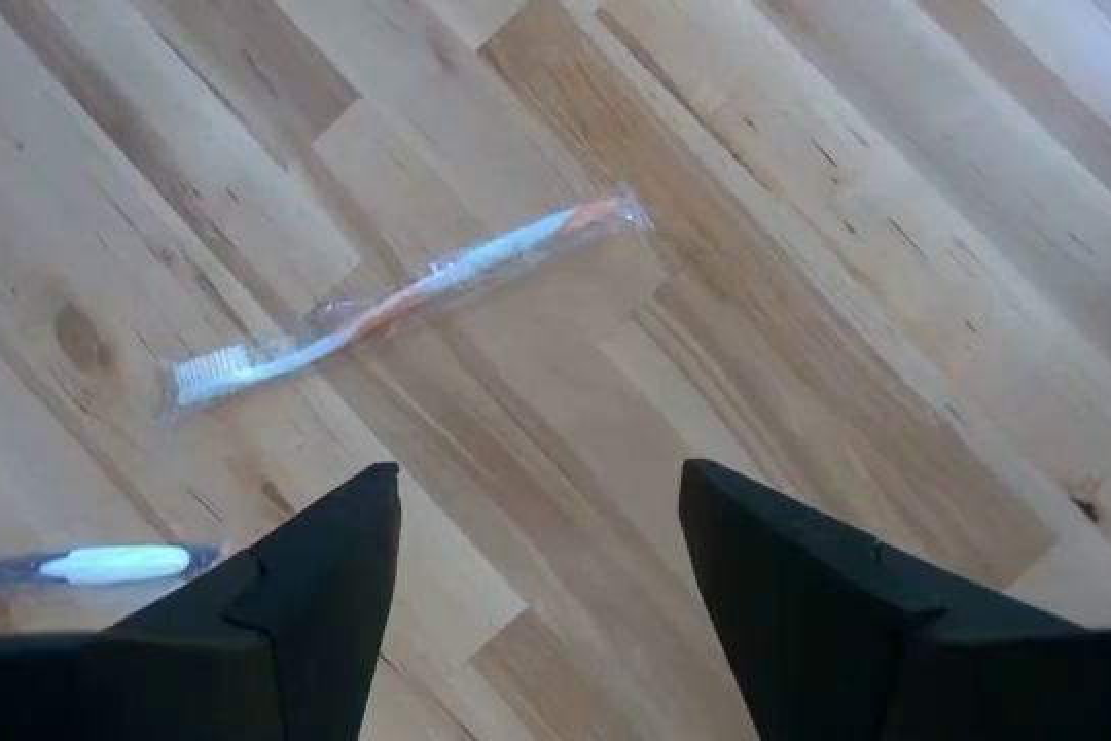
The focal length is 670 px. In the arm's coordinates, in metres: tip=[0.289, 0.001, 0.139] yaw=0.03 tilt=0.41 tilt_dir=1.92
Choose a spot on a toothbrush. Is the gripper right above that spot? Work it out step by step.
Toothbrush: at (101, 565)
Spot straight below the gripper: (567, 430)
Error right in the image ≈ -0.188 m
Error up in the image ≈ -0.057 m
Image right, in the arm's axes = (cos(yaw), sin(yaw)) = (cos(0.03), sin(0.03)) = (1.000, 0.030)
Image up, in the arm's axes = (-sin(yaw), cos(yaw)) = (-0.030, 1.000)
Move = error right × image right + error up × image up = -0.188 × (1.000, 0.030) + (-0.057) × (-0.030, 1.000) = (-0.186, -0.063) m
Target = tip + move = (0.289, 0.001) + (-0.186, -0.063) = (0.103, -0.062) m
Distance to move = √((-0.186)² + (-0.063)²) = 0.196 m
Lined up (within 0.02 m)? 0.196 ≥ 0.02, so no
